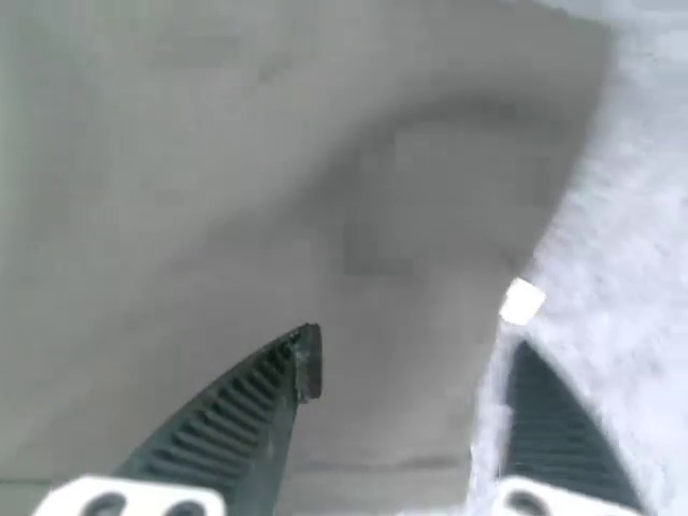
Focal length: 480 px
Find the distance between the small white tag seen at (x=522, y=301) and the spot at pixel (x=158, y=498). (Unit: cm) My estimate is 14 cm.
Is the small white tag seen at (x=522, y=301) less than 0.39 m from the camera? yes
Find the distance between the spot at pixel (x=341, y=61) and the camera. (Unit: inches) About 6 in.
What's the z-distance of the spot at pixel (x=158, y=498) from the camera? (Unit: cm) About 7 cm from the camera.
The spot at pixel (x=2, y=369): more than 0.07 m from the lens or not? yes
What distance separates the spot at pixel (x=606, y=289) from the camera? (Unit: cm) The spot at pixel (x=606, y=289) sits about 18 cm away.
